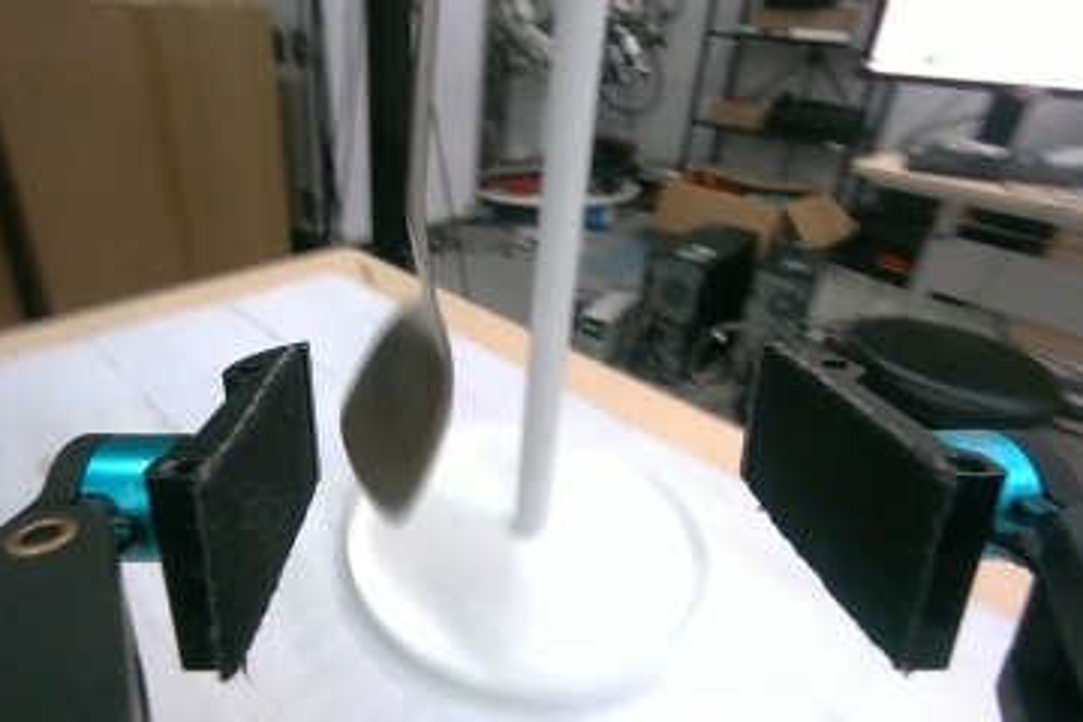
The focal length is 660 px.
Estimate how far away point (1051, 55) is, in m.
1.277
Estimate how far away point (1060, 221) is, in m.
1.162
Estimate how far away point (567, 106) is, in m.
0.259
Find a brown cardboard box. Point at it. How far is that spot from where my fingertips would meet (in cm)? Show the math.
Where the fingertips would meet: at (515, 398), depth ≈ 11.2 cm
Brown cardboard box: at (127, 82), depth ≈ 170.3 cm
Ahead = object depth - fingertip depth = 170.3 - 11.2 = 159.1 cm
Right of the fingertips ≈ -88.9 cm
Down from the fingertips ≈ -73.4 cm
Straight-line distance = √(ahead² + right² + down²) = √(159.1² + (-88.9)² + (-73.4)²) = 196.5 cm
